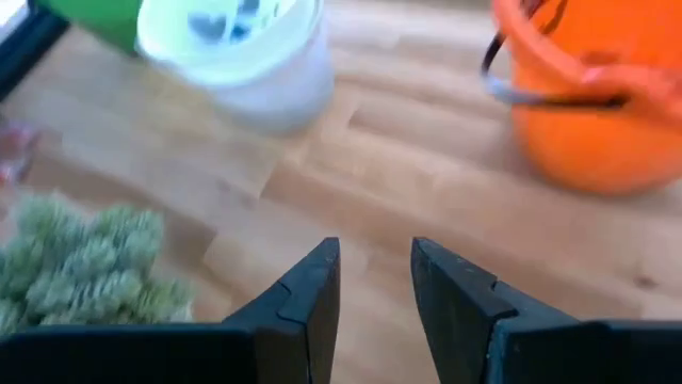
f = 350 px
> Printed on a clear overhead transparency and flipped over, which side of the orange cup at (595, 48) would the plant at (79, 278) show up on, left or right? Format: JSON
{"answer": "right"}
> To touch the orange cup at (595, 48) and then the plant at (79, 278), should the gripper travel to the left or right? Format: JSON
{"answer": "left"}
